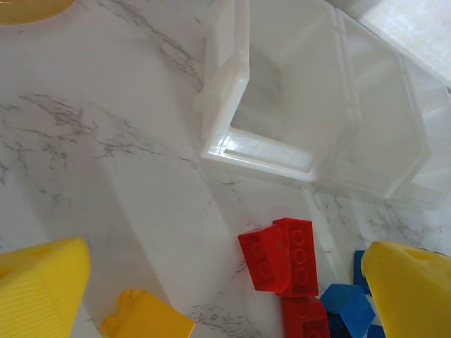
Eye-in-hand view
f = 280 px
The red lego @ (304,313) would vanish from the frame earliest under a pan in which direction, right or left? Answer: left
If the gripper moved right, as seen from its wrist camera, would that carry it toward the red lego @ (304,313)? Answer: yes
